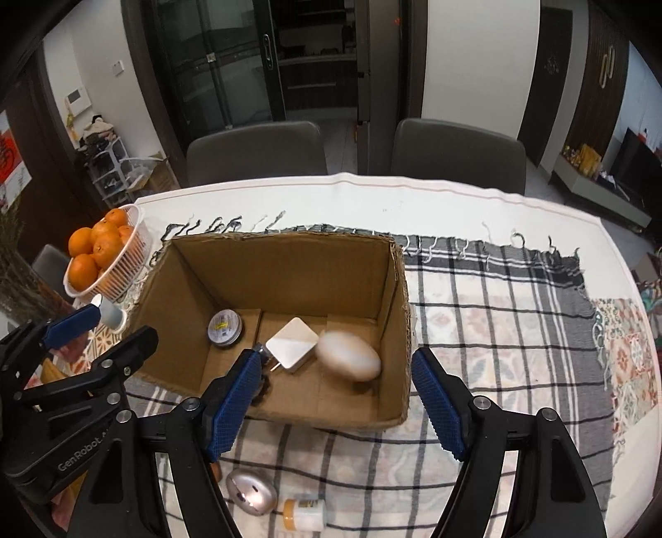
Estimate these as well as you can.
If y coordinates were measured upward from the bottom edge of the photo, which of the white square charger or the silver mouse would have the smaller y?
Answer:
the silver mouse
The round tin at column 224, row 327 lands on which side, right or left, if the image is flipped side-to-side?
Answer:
right
